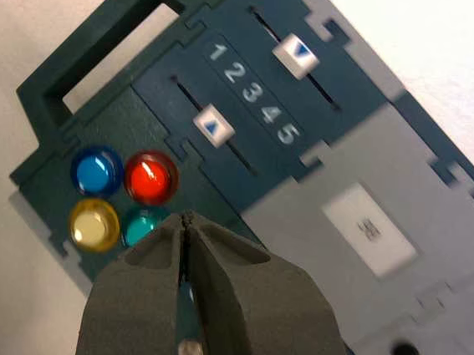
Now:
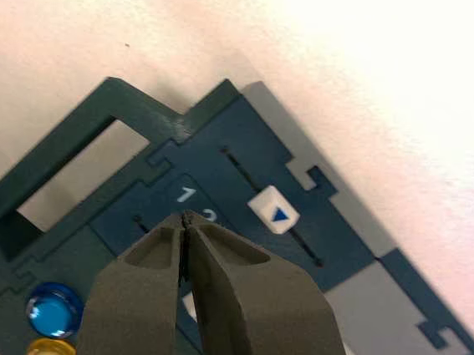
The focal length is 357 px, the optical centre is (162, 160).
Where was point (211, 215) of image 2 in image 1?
[239, 70]
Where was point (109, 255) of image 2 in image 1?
[148, 113]
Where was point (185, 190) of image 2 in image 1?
[217, 48]
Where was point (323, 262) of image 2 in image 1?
[339, 105]
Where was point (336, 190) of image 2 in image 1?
[350, 40]
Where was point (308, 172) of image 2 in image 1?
[324, 24]
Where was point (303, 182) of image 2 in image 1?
[320, 33]
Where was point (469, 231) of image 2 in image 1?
out of view
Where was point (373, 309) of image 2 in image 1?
[387, 150]
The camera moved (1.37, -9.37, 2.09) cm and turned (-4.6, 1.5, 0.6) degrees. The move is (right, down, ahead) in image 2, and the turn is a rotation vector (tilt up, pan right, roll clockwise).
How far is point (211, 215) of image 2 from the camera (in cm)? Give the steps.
Match in image 1: (239, 70)
Lens distortion: small
With the camera's turn undone = (239, 70) rotated by (4.6, -1.5, -0.6) degrees = (230, 39)
Shift in y = 39 - 215 = -176 px
Pixels from centre = 39 - 160 = -121 px
Depth = (focal length · move down - pixels from centre · move ahead) / shift = (357 · (-9.37) - (-121) · 2.09) / (-176) = (-3345.09 - (-252.89)) / (-176) = -3092.2 / (-176) = 17.6 cm
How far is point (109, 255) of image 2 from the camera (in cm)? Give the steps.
Match in image 1: (148, 113)
Lens distortion: small
With the camera's turn undone = (148, 113) rotated by (4.6, -1.5, -0.6) degrees = (138, 84)
Shift in y = 84 - 255 = -171 px
Pixels from centre = 84 - 160 = -76 px
Depth = (focal length · move down - pixels from centre · move ahead) / shift = (357 · (-9.37) - (-76) · 2.09) / (-171) = (-3345.09 - (-158.84)) / (-171) = -3186.25 / (-171) = 18.6 cm
